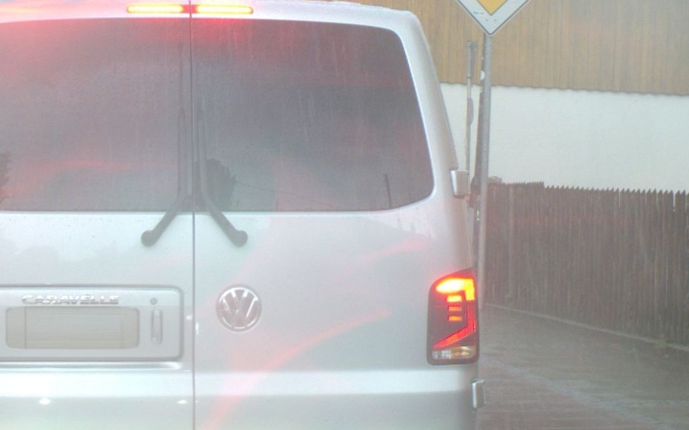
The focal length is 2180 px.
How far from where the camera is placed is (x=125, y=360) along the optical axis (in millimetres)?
6294

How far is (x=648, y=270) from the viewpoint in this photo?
15285 mm

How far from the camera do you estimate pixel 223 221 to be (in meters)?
6.33

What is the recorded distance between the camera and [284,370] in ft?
20.8

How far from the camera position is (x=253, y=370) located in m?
6.32

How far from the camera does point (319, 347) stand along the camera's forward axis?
20.9ft

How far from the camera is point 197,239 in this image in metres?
6.30
